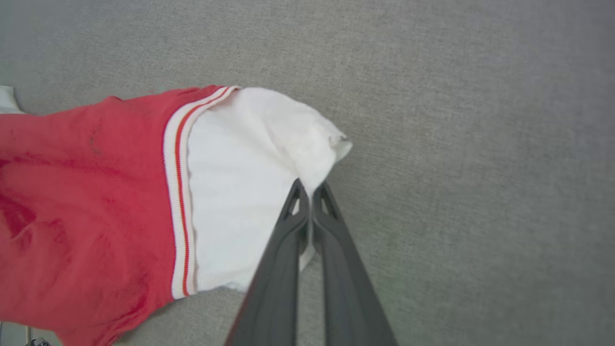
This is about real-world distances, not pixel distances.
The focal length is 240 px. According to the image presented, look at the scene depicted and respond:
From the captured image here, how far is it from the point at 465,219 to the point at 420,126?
0.07m

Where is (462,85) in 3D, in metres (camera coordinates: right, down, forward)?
(0.109, -0.059, 0.161)

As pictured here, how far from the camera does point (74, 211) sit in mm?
173

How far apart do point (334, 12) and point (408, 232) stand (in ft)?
0.60

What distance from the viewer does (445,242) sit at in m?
0.14

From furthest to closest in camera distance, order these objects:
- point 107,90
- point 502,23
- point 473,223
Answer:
point 107,90 → point 502,23 → point 473,223

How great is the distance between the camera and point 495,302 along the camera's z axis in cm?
13.1

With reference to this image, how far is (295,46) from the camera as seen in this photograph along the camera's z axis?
19.0 cm

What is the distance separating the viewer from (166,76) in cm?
20.4

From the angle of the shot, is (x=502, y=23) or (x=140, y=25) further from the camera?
(x=140, y=25)

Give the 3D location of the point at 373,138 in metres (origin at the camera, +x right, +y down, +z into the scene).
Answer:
(0.045, -0.022, 0.161)

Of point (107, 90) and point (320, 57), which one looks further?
point (107, 90)

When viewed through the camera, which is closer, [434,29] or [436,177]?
[436,177]

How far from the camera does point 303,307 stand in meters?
0.15

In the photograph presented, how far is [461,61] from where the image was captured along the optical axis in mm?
166

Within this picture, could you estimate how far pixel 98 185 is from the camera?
0.17 m

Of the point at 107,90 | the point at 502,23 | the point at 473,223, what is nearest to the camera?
the point at 473,223

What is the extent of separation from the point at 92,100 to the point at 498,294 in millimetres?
352

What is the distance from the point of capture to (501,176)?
0.470 feet

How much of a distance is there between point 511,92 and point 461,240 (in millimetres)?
107

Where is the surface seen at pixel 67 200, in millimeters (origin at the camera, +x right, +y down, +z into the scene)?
(-187, 24, 176)

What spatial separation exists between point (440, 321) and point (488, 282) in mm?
36

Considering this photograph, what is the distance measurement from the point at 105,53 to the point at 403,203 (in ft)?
1.01
